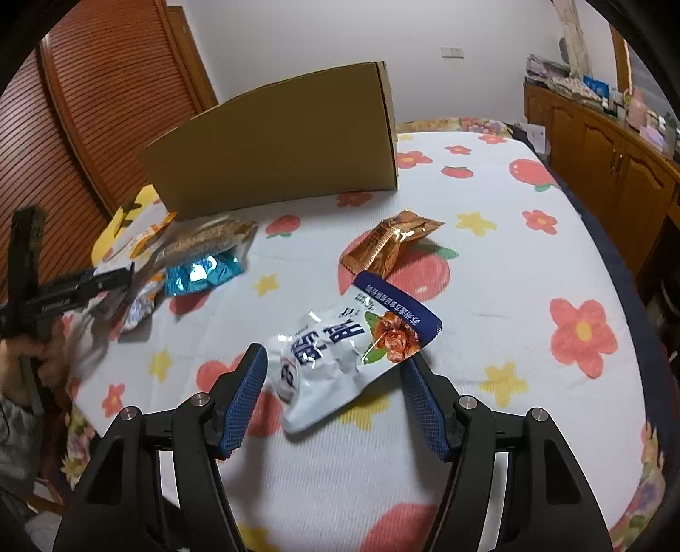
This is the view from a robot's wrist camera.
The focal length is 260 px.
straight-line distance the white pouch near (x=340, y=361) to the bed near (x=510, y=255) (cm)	13.7
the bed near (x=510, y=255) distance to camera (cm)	15.1
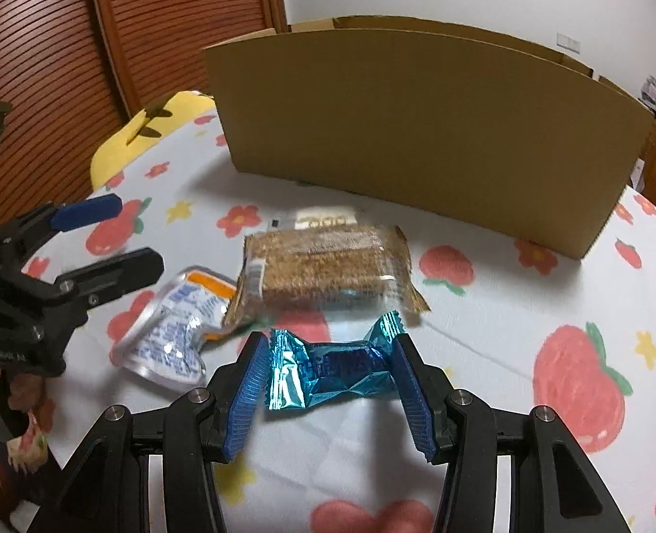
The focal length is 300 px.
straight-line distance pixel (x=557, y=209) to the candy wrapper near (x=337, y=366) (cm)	16.2
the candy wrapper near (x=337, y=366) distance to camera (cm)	11.9
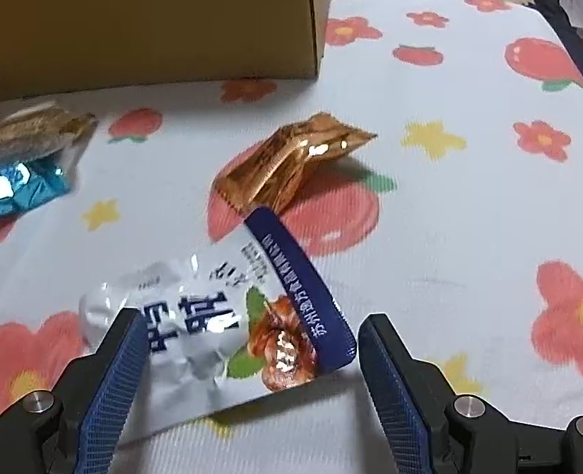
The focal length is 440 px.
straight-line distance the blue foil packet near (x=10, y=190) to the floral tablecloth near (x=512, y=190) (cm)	24.5
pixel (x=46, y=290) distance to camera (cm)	16.4
